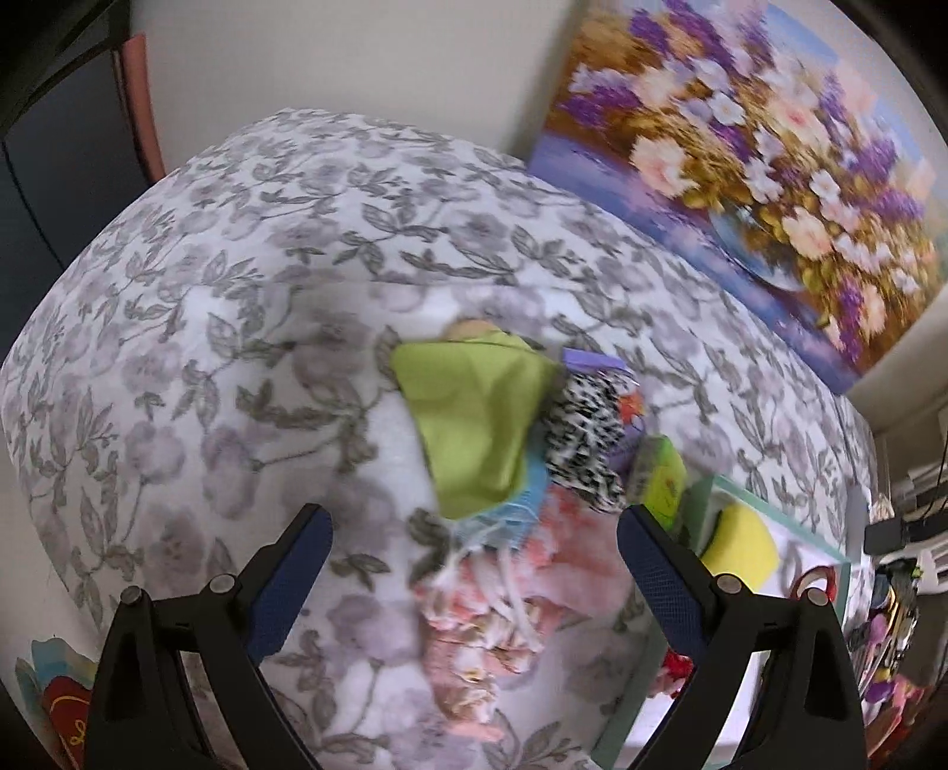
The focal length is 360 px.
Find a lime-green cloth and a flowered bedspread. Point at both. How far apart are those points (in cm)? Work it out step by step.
Lime-green cloth: pixel (472, 394), depth ≈ 23.3 cm
Flowered bedspread: pixel (199, 381), depth ≈ 22.0 cm
Offset across the image ≈ 20.9 cm
Depth offset = 23.3 − 22.0 = 1.3 cm
Straight-line distance = √(offset across the image² + depth offset²) = √(20.9² + 1.3²) = 20.9 cm
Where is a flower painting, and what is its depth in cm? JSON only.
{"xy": [722, 148], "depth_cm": 25.7}
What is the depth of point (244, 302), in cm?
24.7
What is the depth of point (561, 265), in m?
0.329
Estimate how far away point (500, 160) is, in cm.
40.7
